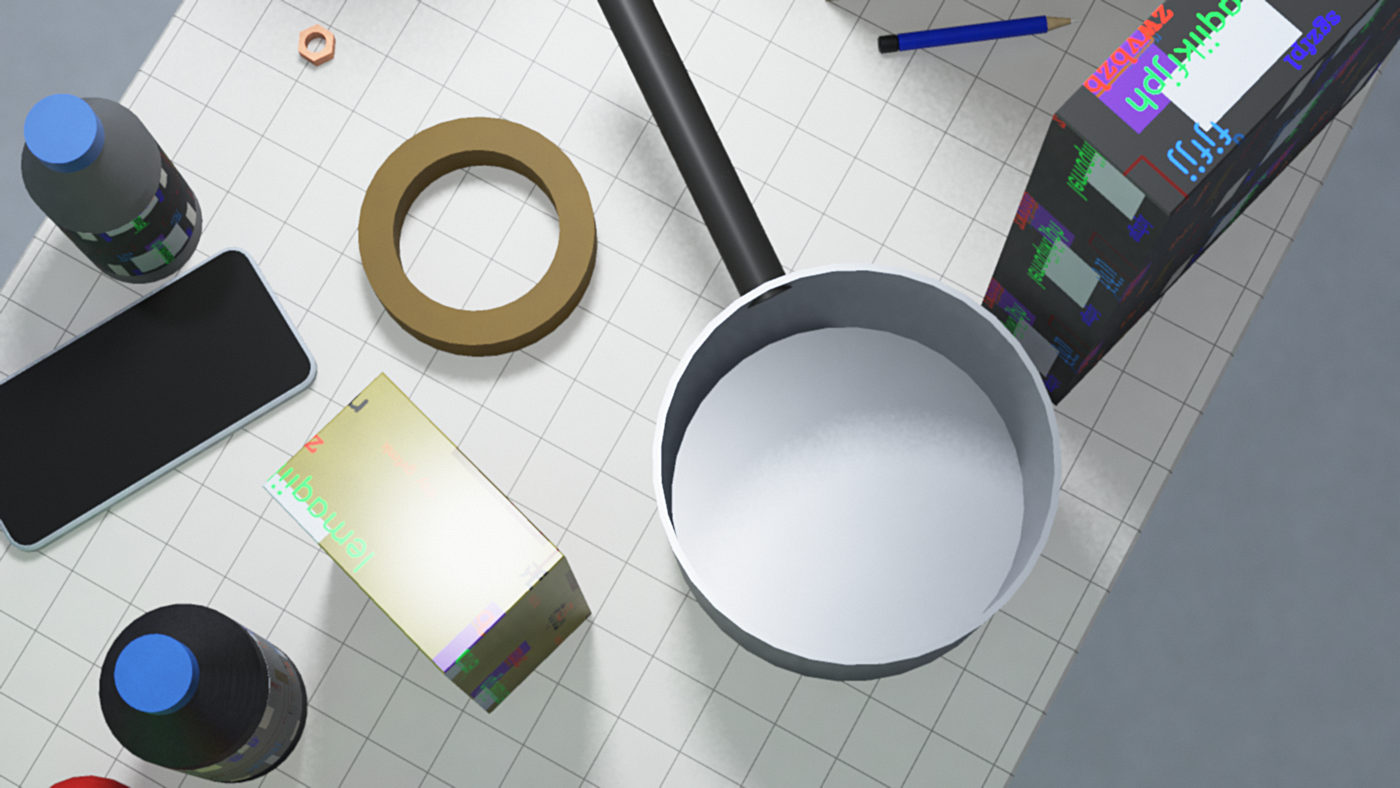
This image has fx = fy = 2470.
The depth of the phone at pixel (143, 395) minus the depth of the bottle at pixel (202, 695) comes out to 0.155 m.
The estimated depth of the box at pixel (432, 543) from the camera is 0.940 m.
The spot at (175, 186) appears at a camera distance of 1.095 m.
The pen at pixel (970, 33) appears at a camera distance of 1.156 m.
